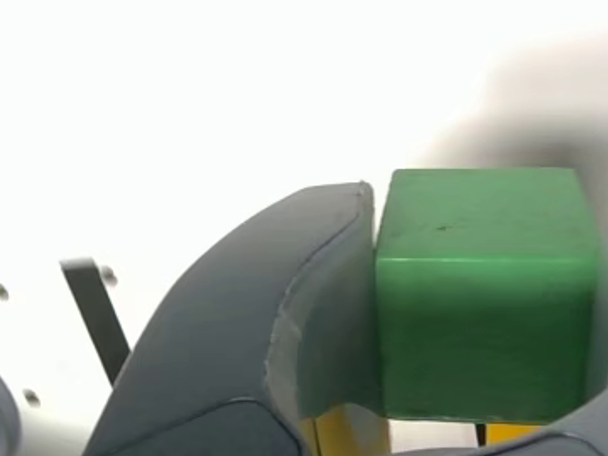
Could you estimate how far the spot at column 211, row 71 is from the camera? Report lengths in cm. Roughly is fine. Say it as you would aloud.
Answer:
twenty-eight centimetres
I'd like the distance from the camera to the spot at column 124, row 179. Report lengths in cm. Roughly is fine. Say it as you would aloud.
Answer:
thirty-one centimetres
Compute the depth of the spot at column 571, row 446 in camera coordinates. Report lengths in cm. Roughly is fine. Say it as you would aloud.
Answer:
six centimetres
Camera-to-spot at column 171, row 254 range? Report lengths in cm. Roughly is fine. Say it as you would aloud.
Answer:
thirty-two centimetres
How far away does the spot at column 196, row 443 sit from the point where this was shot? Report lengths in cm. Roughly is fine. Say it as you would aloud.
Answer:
seven centimetres
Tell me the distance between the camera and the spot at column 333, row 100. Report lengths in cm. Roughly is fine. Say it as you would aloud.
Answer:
twenty-seven centimetres
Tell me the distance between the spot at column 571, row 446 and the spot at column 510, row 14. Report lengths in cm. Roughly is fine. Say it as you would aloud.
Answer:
twenty-two centimetres
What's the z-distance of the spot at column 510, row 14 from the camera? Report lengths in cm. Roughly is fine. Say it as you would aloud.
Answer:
twenty-five centimetres
